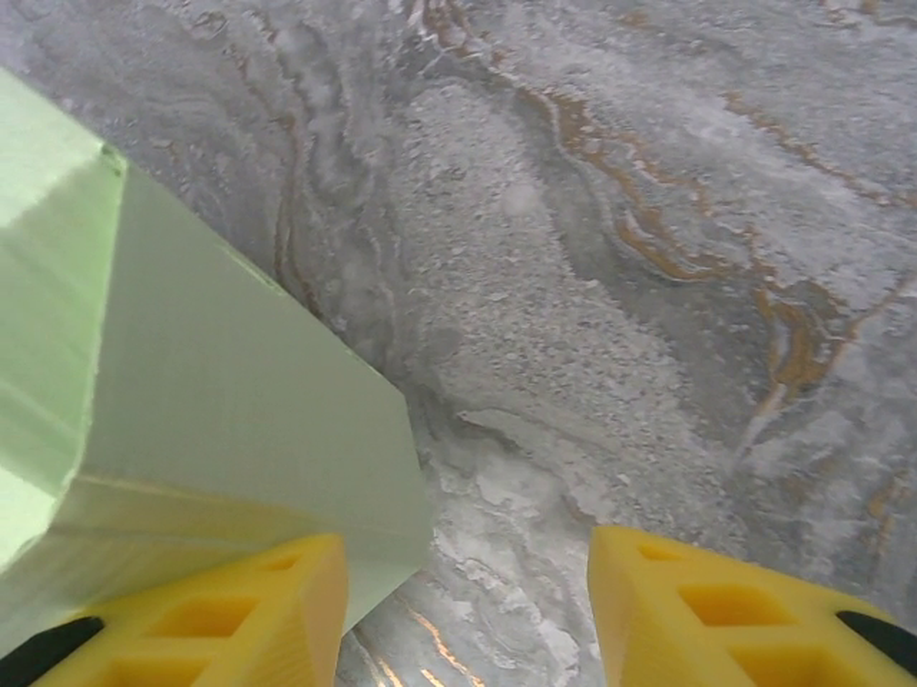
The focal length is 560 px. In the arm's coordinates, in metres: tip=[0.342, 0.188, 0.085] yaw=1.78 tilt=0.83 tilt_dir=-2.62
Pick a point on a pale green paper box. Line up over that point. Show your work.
Pale green paper box: pixel (189, 425)
Spot straight below the gripper: (548, 547)
Gap right in the image ≈ -0.027 m
Gap up in the image ≈ 0.018 m
Image right, in the arm's axes = (cos(yaw), sin(yaw)) = (cos(1.78), sin(1.78)) = (-0.208, 0.978)
Image up, in the arm's axes = (-sin(yaw), cos(yaw)) = (-0.978, -0.208)
Move = gap right · image right + gap up · image up = -0.027 · (-0.208, 0.978) + 0.018 · (-0.978, -0.208) = (-0.012, -0.030) m
Target = tip + move = (0.342, 0.188) + (-0.012, -0.030) = (0.330, 0.158) m
Length of the move = √((-0.012)² + (-0.030)²) = 0.032 m
Lined up before moving (within 0.02 m)? 0.032 ≥ 0.02, so no
